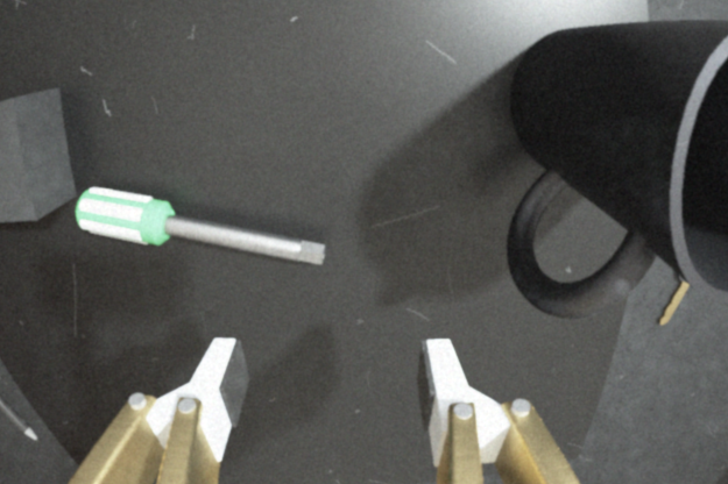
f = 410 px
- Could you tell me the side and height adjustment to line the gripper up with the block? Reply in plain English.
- Before approaching the block, the arm must first move 149 millimetres to the left and 62 millimetres up.
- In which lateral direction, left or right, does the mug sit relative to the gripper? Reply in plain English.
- Measured against the claw, the mug lies right.
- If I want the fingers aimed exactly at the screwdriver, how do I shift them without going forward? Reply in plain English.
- Relative to where the gripper currently aims, the screwdriver lies 75 millimetres to the left and 22 millimetres up.
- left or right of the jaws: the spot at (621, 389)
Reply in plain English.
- With the gripper as reference, the spot at (621, 389) sits to the right.
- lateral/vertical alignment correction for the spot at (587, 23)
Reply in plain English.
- Lining the jaws up with the spot at (587, 23) requires a translation of 101 millimetres to the right and 109 millimetres up.
